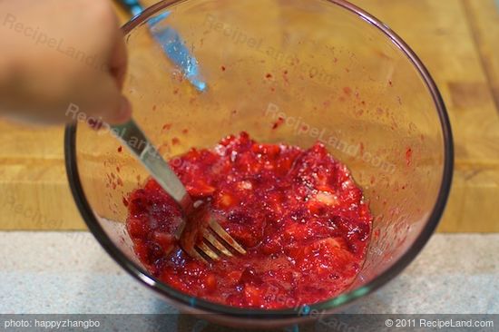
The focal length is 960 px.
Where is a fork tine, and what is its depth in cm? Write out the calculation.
Pixel: (226, 237)
Endpoints: (210, 220), (245, 254)
Apparent size = sqrt((245 - 210)^2 + (254 - 220)^2) = 49 px
True size ≈ 3.1 cm
Depth = focal length * true size / apparent size = 960 * 3.1 / 49 = 60.7 cm
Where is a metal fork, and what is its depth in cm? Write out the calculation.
Pixel: (176, 192)
Endpoints: (123, 123), (229, 256)
Apparent size = sqrt((229 - 123)^2 + (256 - 123)^2) = 170 px
True size ≈ 9.9 cm
Depth = focal length * true size / apparent size = 960 * 9.9 / 170 = 55.9 cm
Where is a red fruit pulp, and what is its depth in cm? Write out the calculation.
Pixel: (261, 218)
Endpoints: (127, 221), (370, 227)
Apparent size = sqrt((370 - 127)^2 + (227 - 221)^2) = 243 px
True size ≈ 15.7 cm
Depth = focal length * true size / apparent size = 960 * 15.7 / 243 = 62.0 cm
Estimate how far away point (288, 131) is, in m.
0.69
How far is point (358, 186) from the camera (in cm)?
65.3
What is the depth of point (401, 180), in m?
0.61
